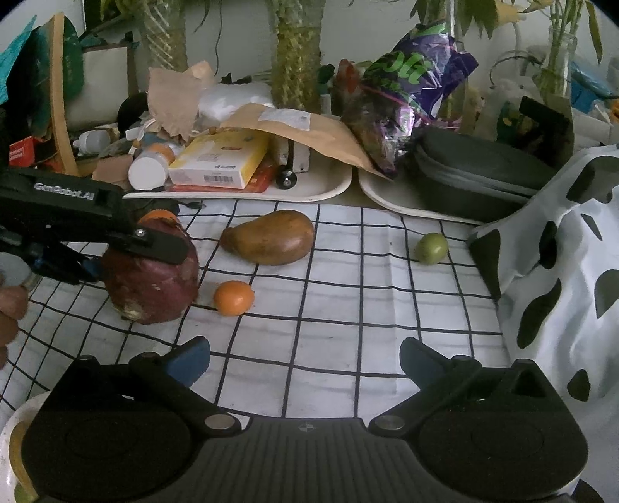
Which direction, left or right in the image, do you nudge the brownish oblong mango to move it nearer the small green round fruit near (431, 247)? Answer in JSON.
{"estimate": "right"}
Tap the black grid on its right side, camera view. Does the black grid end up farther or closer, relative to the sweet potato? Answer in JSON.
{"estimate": "closer"}
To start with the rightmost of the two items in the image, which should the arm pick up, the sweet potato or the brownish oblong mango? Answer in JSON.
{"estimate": "the brownish oblong mango"}
